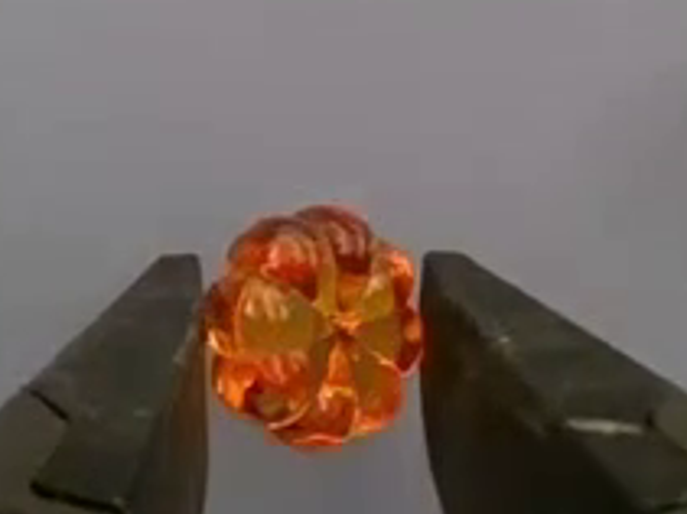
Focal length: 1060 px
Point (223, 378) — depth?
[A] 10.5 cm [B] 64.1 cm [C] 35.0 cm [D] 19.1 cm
[A]

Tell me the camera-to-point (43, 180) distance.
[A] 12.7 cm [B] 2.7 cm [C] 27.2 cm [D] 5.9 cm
[A]

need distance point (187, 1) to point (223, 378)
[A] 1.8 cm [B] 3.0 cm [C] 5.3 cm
[C]

